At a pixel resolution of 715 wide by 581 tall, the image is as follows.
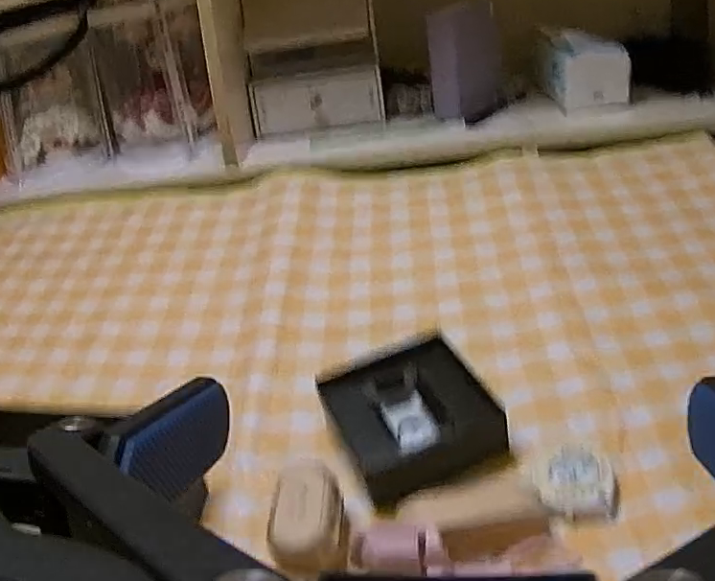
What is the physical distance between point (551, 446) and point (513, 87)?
63.4cm

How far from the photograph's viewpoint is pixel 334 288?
666mm

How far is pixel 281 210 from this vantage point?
771mm

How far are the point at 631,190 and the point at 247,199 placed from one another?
431 millimetres

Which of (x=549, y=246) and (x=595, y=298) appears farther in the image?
(x=549, y=246)

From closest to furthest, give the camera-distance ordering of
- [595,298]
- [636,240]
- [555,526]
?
[555,526]
[595,298]
[636,240]

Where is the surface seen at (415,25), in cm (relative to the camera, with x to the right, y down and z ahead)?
(7.8, -37.8, 97.1)

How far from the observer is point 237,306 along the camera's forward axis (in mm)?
659

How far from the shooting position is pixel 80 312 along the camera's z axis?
0.677 meters

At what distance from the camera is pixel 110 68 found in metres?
0.932

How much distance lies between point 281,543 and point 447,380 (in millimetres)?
169

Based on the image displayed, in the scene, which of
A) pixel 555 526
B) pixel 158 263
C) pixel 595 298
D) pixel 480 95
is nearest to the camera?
pixel 555 526

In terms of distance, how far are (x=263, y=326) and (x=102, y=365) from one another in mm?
150

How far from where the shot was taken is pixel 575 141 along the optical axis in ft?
2.712

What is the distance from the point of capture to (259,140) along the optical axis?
933 mm

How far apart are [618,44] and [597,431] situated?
585 mm

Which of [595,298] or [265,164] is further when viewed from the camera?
[265,164]

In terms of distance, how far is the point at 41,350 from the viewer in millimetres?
629

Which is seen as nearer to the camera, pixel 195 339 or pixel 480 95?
pixel 195 339

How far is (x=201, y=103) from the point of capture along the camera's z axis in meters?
0.904

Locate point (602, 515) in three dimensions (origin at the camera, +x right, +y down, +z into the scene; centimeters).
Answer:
(14.4, 14.1, 40.4)

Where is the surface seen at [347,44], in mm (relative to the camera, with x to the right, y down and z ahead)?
(-18, -319, 897)

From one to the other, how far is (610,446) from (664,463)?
40 mm
